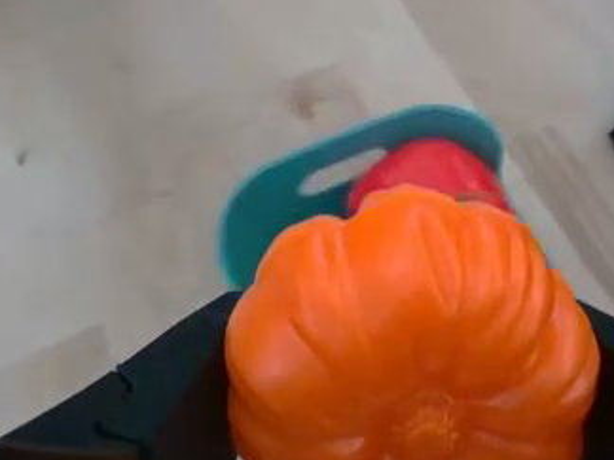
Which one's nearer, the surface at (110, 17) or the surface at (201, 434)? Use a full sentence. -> Between the surface at (110, 17) and the surface at (201, 434), the lens is nearest to the surface at (201, 434).
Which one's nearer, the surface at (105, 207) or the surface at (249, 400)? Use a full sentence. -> Between the surface at (105, 207) and the surface at (249, 400), the lens is nearest to the surface at (249, 400).
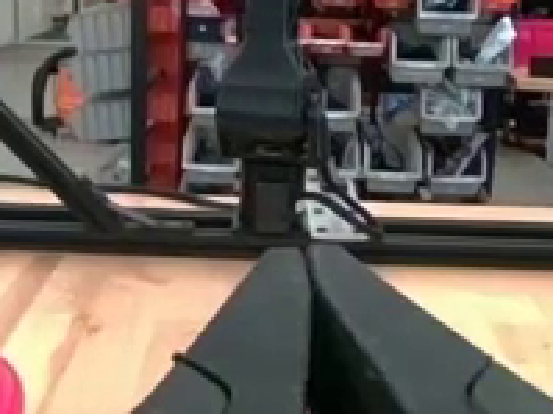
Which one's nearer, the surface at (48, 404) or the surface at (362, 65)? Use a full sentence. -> Between the surface at (48, 404) and the surface at (362, 65), the lens is nearest to the surface at (48, 404).
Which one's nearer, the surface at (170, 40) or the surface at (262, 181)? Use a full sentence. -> Between the surface at (170, 40) and the surface at (262, 181), the lens is nearest to the surface at (262, 181).
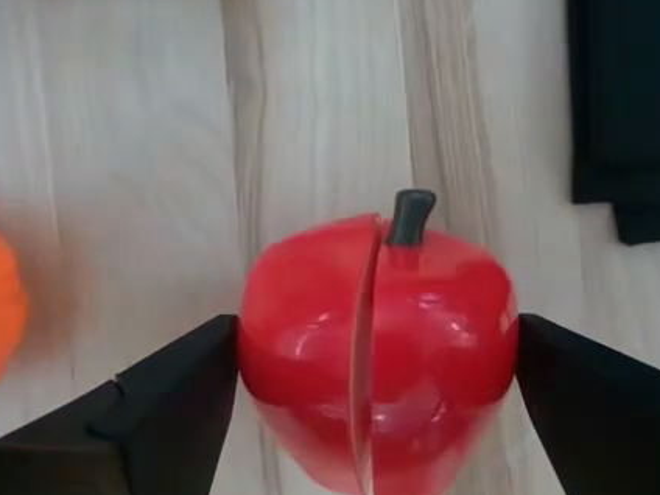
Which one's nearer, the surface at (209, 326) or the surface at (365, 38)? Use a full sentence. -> Between the surface at (209, 326) and the surface at (365, 38), the lens is nearest to the surface at (209, 326).
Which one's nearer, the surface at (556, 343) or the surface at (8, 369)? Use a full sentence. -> Between the surface at (556, 343) and the surface at (8, 369), the lens is nearest to the surface at (556, 343).
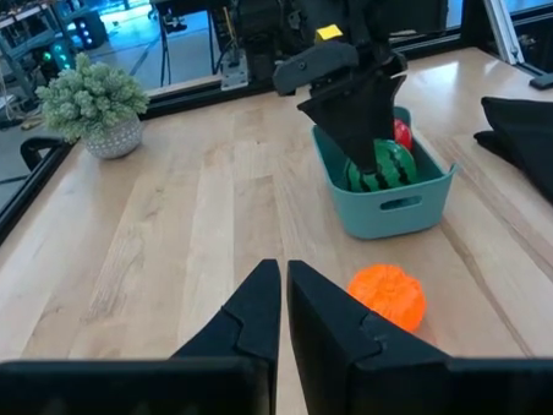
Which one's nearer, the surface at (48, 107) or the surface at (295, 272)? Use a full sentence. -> Between the surface at (48, 107) and the surface at (295, 272), the lens is nearest to the surface at (295, 272).
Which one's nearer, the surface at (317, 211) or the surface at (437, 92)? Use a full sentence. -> Between the surface at (317, 211) and the surface at (437, 92), the lens is nearest to the surface at (317, 211).
